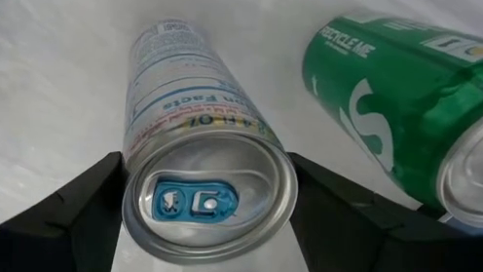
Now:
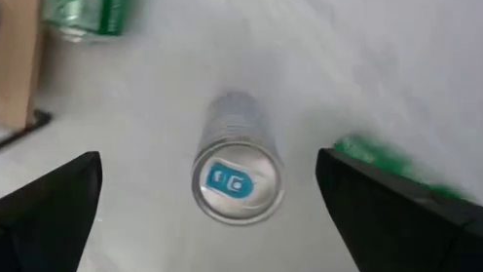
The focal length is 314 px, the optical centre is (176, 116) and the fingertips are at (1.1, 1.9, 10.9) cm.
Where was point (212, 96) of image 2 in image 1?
[130, 34]
